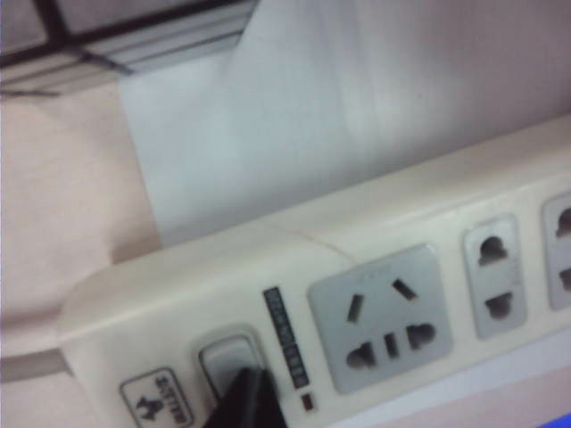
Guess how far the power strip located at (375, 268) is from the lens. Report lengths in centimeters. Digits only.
10.0
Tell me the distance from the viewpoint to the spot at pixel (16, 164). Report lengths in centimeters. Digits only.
11.0
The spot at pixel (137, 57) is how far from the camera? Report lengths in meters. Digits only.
0.085
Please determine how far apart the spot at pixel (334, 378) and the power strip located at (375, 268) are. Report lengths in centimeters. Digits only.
3.2
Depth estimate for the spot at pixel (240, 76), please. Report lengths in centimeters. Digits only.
11.6
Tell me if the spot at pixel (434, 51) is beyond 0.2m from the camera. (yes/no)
no
